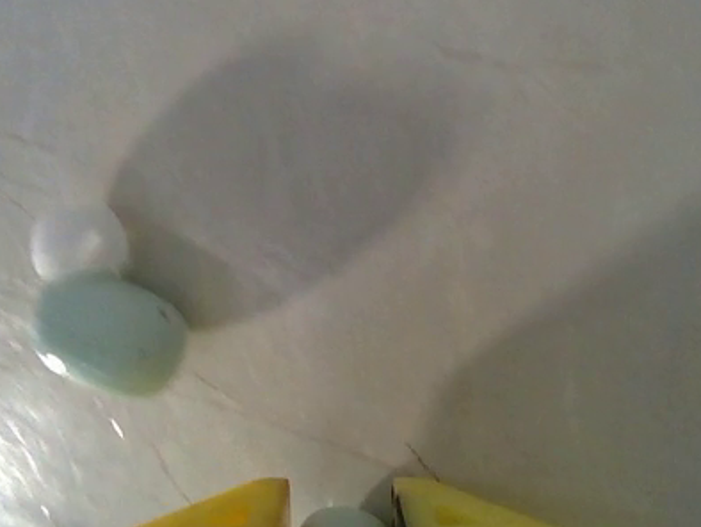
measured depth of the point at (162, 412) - 10.5cm
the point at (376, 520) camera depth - 9.4cm
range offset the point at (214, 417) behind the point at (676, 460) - 2.3cm
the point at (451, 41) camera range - 7.2cm
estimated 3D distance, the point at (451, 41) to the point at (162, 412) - 6.8cm
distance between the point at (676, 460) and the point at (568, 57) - 4.6cm
